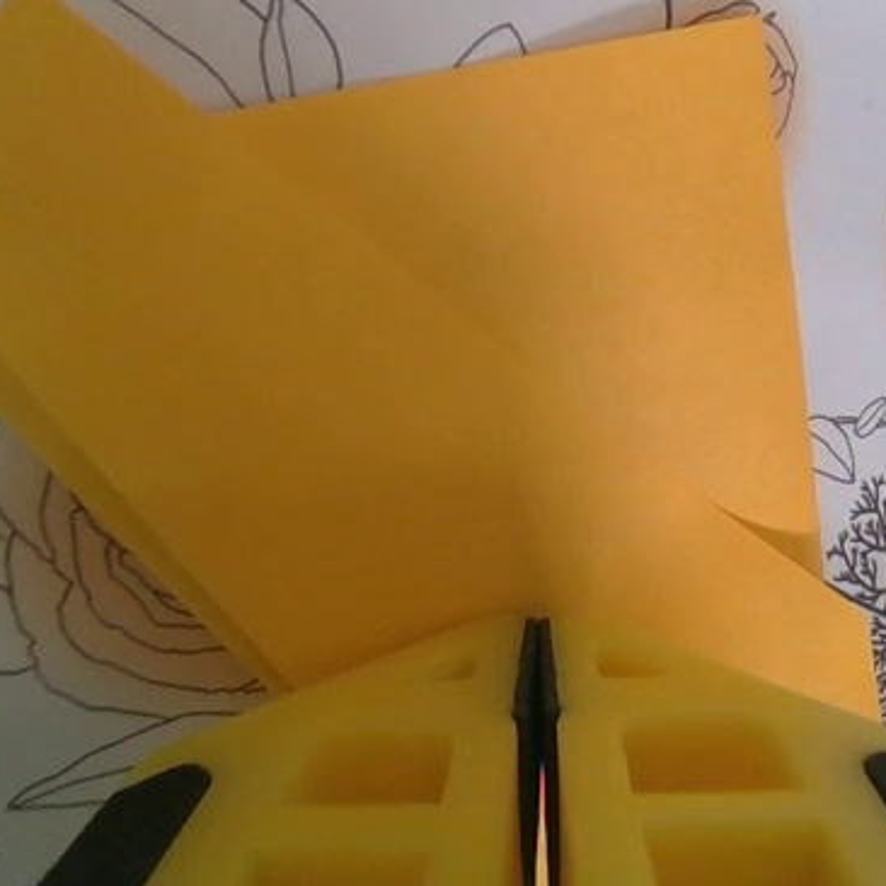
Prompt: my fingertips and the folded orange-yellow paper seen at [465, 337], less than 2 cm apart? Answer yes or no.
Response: no

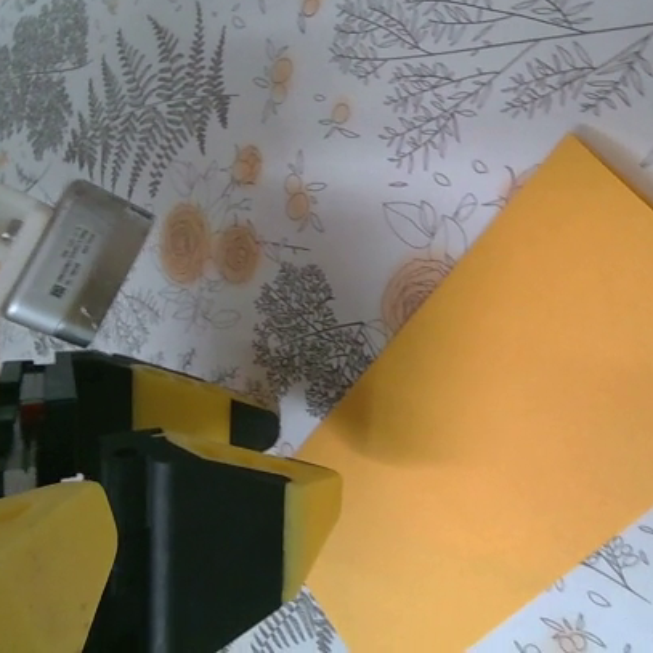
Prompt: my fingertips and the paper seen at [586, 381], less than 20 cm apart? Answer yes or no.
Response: yes

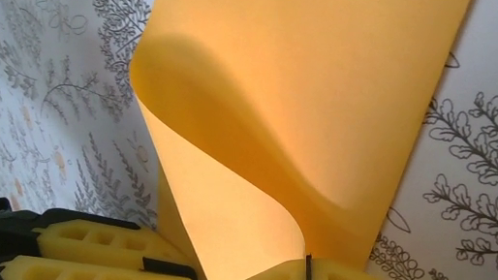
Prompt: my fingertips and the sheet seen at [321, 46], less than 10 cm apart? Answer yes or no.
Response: yes

